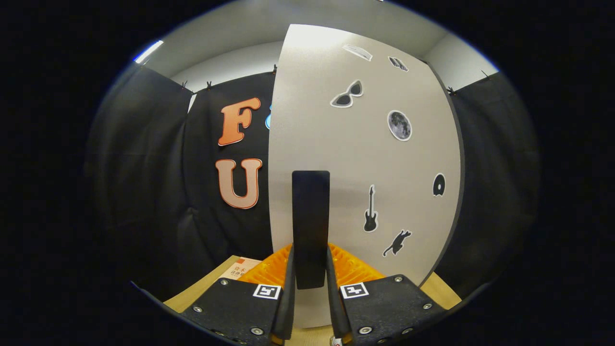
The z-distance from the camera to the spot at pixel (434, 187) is 8.1 inches.
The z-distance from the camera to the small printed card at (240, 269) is 19.8 inches.
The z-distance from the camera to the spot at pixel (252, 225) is 30.9 inches.
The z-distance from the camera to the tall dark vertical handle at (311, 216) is 5.3 inches.
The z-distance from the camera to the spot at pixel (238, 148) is 30.8 inches.
